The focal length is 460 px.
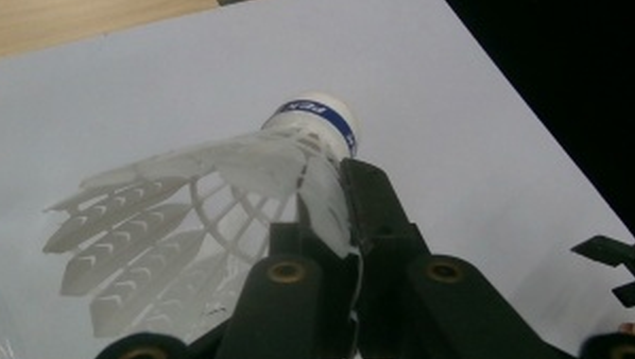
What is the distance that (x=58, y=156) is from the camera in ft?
1.04

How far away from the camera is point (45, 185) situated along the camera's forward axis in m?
0.31

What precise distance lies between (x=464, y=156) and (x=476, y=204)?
53 millimetres

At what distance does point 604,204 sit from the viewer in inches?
21.00

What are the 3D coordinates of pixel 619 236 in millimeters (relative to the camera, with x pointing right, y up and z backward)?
(329, -62, -521)

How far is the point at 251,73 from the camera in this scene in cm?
41.4

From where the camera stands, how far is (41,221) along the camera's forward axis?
0.30m

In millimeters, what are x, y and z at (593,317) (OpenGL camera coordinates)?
(265, -133, -459)

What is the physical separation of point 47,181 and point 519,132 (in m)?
0.47

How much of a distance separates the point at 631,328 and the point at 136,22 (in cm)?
52.0

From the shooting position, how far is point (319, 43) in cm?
46.3

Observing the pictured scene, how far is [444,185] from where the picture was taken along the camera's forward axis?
452mm

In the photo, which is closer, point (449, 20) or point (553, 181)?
point (553, 181)

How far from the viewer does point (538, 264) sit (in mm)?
459

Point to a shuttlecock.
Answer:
(266, 179)

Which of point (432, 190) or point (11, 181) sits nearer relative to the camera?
point (11, 181)

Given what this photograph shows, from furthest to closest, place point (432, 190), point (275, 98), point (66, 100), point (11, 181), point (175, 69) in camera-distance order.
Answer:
point (432, 190)
point (275, 98)
point (175, 69)
point (66, 100)
point (11, 181)

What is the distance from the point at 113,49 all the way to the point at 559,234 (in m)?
0.46
